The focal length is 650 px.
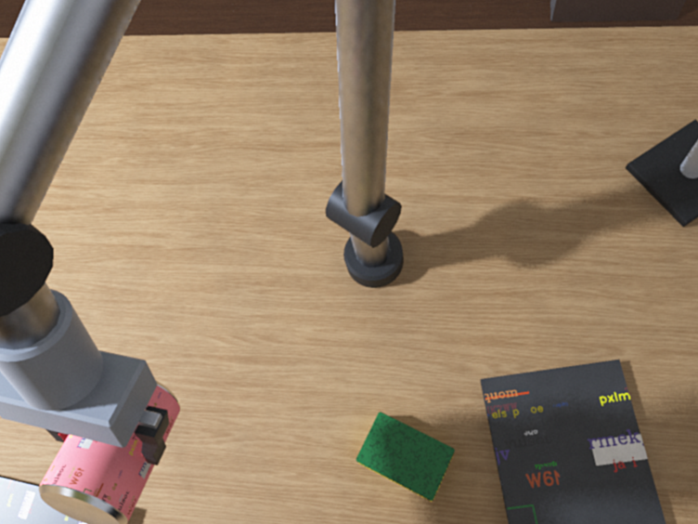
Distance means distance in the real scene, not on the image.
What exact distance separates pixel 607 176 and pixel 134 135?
0.68m

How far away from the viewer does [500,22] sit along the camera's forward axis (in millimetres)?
1983

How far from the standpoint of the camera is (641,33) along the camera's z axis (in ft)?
3.10

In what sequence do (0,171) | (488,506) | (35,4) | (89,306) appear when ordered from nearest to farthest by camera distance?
(35,4), (0,171), (488,506), (89,306)

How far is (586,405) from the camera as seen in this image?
75.3 centimetres

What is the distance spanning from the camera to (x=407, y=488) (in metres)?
0.72

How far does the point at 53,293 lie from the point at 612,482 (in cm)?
60.7

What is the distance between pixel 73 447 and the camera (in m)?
0.51

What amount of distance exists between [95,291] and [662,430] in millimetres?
737

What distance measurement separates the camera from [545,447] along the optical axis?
2.433 ft

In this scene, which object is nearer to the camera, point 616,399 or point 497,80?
point 616,399

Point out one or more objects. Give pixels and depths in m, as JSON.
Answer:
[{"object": "sponge", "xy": [406, 456], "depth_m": 0.737}]

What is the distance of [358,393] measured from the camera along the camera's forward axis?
0.80m

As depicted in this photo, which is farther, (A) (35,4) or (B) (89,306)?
(B) (89,306)

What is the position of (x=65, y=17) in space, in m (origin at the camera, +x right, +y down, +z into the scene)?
(-0.130, -0.112, 0.299)

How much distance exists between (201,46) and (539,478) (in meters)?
0.80

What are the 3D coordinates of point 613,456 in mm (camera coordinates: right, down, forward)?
(296, 217, 729)

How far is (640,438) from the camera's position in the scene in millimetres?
733
